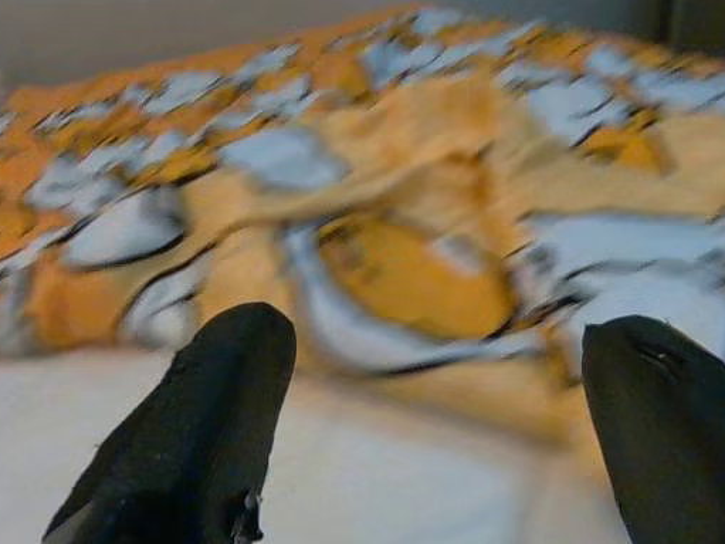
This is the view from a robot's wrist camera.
what depth is the spot at column 605, row 249 at
Use millimeters.
Answer:
341mm
what depth is the spot at column 339, row 300 at
Use millimeters.
Answer:
351mm
what depth is the spot at column 380, row 516 at
Use millimeters.
Answer:
286mm
what depth is the spot at column 131, row 321 at
Use millimeters.
Answer:
425mm
what depth is the spot at column 548, row 87 at
Use millimeters.
Answer:
694mm
what depth is the spot at column 163, row 313 at
Use millimeters.
Answer:
421mm
Q: distance between the spot at column 131, row 321 and the spot at column 339, row 300 (millimeters)?
Answer:
171mm
